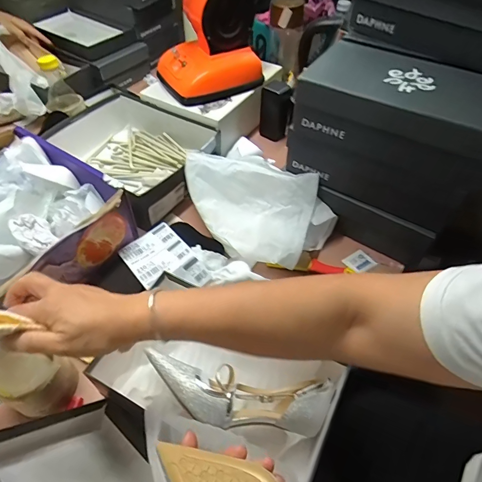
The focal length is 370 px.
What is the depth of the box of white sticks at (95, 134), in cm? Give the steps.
Edge pixels: (61, 121), (164, 218)
Actual size ≈ 31.9 cm
Size in pixels = √((164 − 61)² + (218 − 121)²) = 141 px
Depth = focal length × actual size ÷ size in pixels = 370 × 31.9 ÷ 141 = 83.7 cm
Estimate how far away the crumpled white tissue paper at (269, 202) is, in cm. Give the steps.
Edge pixels: (199, 215), (336, 216)
Actual size ≈ 25.8 cm
Size in pixels = √((336 − 199)² + (216 − 215)²) = 137 px
Depth = focal length × actual size ÷ size in pixels = 370 × 25.8 ÷ 137 = 69.7 cm
